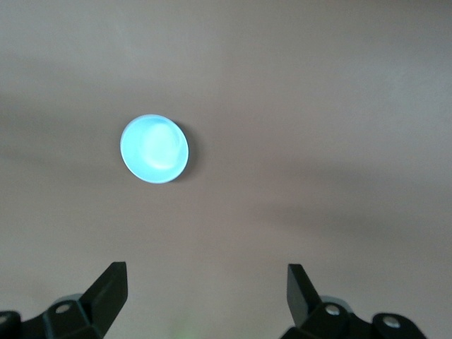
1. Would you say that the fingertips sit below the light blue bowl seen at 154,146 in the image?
yes
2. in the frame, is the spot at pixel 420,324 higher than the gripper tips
no
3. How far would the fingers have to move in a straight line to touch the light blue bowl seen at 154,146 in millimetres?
390 mm
